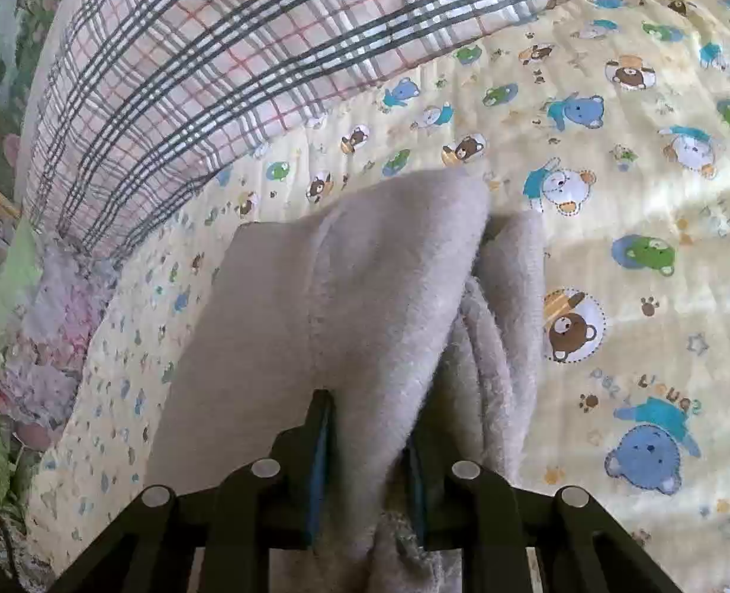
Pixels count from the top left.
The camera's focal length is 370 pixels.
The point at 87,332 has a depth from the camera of 608 mm.
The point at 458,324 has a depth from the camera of 119 mm.
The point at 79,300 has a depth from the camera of 618 mm.
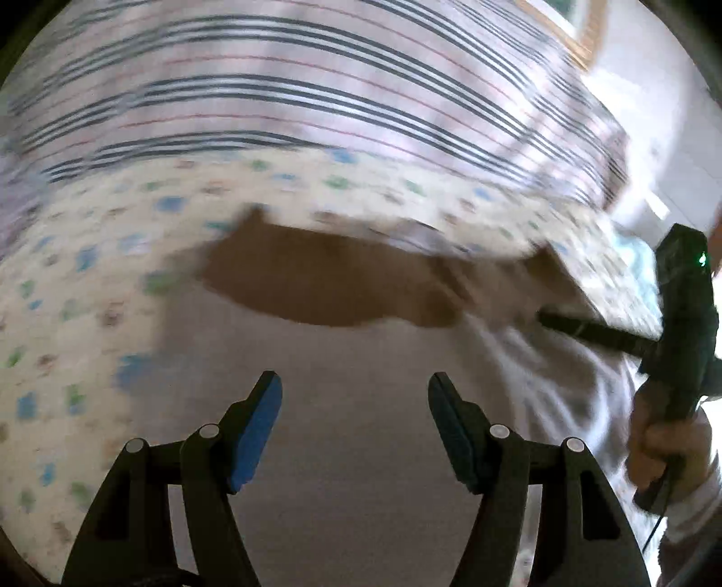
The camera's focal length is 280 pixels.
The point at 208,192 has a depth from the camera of 245 mm.
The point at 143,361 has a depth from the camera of 156 mm.
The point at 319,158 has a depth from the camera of 307 mm.
